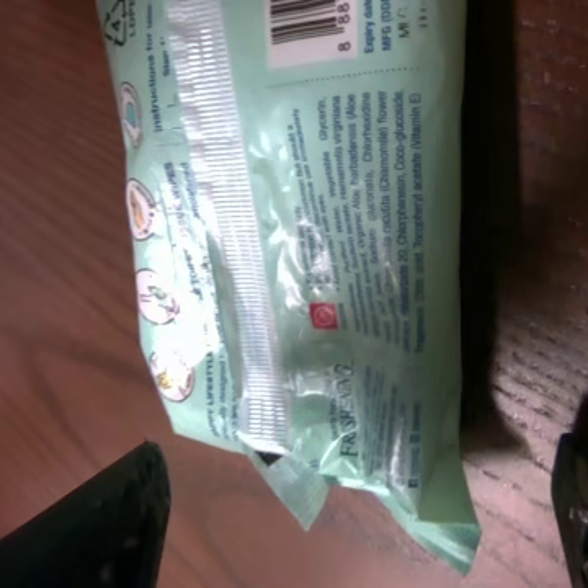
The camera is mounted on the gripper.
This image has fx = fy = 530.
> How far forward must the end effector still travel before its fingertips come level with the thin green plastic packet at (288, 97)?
0.6 in
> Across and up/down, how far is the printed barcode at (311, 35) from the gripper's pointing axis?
left by 0.2 in and up by 2.9 in
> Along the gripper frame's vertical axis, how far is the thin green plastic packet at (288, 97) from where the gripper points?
up by 2.5 in
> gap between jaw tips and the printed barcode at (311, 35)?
3.0 in
